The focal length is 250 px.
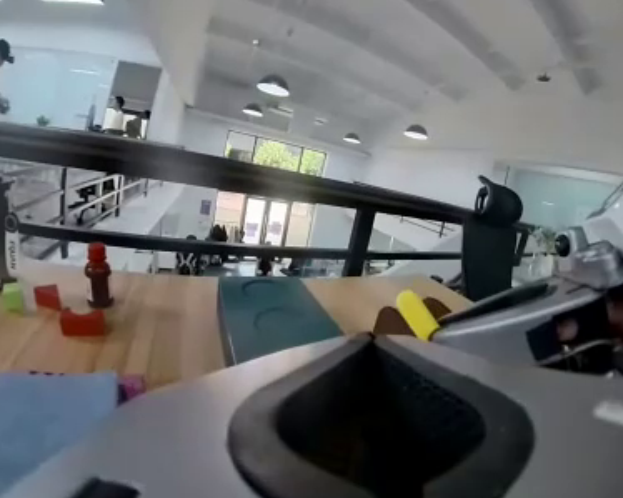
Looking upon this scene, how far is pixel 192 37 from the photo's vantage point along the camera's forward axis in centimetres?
331.1

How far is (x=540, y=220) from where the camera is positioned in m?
3.81

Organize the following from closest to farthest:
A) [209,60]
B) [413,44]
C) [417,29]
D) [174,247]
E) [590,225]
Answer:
1. [590,225]
2. [174,247]
3. [417,29]
4. [413,44]
5. [209,60]

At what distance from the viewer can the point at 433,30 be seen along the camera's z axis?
2.75 meters

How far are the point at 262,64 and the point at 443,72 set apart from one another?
3.92 meters

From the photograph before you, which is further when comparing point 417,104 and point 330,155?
point 330,155

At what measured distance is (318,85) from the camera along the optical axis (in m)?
5.25

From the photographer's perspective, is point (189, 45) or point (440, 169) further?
point (440, 169)

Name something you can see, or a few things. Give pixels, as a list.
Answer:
- small red bottle (97, 275)

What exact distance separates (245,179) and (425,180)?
6015 millimetres

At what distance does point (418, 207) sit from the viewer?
90.2cm

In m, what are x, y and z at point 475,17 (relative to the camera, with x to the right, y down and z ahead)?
(2.158, -3.206, 2.105)

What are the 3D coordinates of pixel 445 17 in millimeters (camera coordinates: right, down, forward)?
(1773, -3273, 2309)

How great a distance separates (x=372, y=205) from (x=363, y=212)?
3.7 centimetres

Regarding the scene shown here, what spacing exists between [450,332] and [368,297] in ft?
1.69

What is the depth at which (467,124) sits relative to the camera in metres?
4.46

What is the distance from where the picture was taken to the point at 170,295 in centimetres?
48.1

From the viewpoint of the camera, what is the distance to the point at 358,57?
4014 mm
